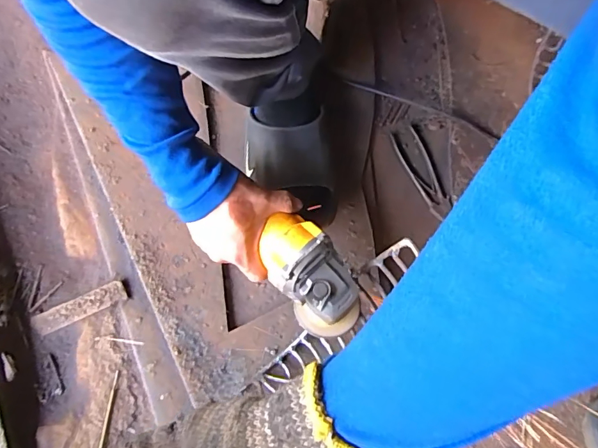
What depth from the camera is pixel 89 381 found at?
0.52 m

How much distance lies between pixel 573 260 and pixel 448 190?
476 millimetres

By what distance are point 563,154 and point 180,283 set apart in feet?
1.50

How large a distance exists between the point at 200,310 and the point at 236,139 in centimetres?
24.8

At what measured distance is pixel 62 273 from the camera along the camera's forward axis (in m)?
0.56

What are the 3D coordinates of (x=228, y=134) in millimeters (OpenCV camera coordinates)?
(-101, -128, 615)

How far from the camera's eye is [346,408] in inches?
8.23

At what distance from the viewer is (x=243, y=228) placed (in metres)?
0.41

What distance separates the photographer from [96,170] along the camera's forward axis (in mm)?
556

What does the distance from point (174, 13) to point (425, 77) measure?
0.55 meters

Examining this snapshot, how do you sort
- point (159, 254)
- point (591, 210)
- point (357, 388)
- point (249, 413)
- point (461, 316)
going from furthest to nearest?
point (159, 254)
point (249, 413)
point (357, 388)
point (461, 316)
point (591, 210)

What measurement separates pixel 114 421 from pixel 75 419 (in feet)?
0.15

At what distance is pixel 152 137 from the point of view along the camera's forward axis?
14.73 inches

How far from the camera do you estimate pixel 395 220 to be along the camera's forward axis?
0.60 m

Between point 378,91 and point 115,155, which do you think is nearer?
point 115,155

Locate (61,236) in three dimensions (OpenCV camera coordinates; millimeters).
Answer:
(-320, 16, 581)

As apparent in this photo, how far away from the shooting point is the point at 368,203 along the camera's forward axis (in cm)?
59.9

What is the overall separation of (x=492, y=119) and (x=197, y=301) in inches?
19.13

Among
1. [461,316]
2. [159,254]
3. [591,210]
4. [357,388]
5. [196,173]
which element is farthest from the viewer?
[159,254]

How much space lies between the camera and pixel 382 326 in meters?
0.21

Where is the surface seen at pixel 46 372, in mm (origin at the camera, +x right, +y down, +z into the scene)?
(-308, 180, 530)

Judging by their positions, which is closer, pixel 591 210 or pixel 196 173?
pixel 591 210
